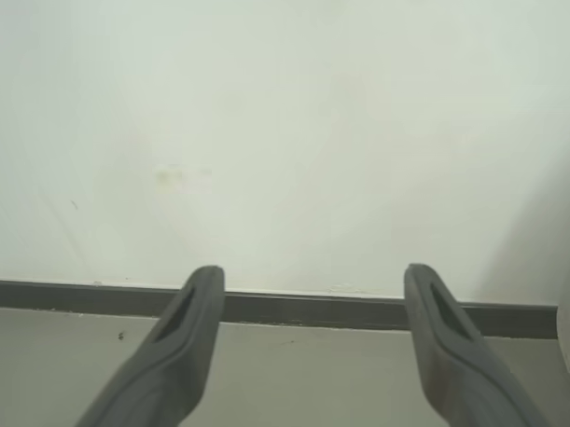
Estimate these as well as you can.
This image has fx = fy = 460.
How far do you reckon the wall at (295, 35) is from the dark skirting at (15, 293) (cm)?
approximately 52.4 centimeters
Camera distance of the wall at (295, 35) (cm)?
approximately 36.3 centimeters
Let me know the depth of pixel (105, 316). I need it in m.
approximately 0.609 meters
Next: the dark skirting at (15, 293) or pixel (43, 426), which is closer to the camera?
pixel (43, 426)
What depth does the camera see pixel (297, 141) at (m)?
approximately 0.410 meters
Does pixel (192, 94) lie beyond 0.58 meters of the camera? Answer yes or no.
no
